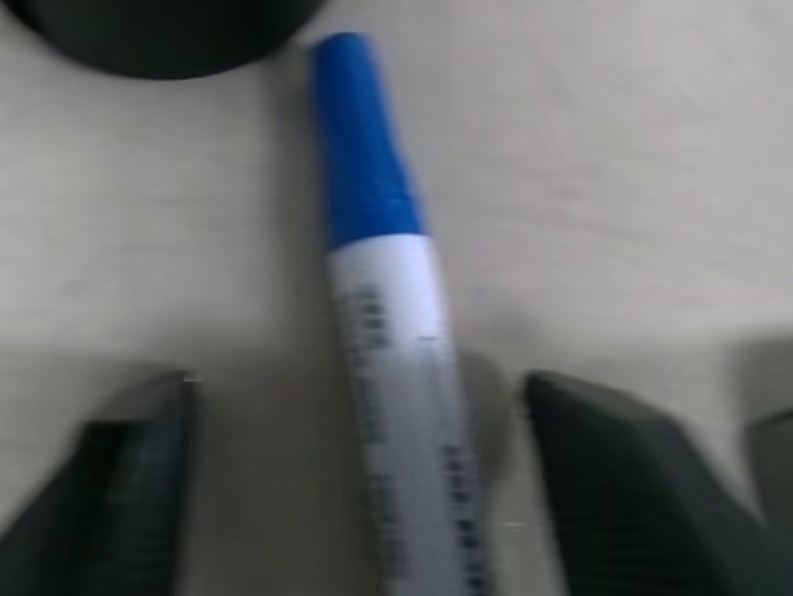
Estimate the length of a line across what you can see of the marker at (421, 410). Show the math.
Real size ~ 1.4 cm
Endpoints: (357, 423), (467, 402)
Apparent size = sqrt((467 - 357)**2 + (423 - 402)**2) = 112 px
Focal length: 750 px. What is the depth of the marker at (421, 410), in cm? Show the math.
Depth = focal length * real size / apparent size = 750 * 1.4 / 112 = 9.4 cm
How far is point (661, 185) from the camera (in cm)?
11.8
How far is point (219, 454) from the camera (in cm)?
10.1
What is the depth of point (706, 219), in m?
0.117
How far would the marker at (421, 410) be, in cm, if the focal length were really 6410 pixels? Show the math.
Depth = focal length * real size / apparent size = 6410 * 1.4 / 112 = 80.1 cm
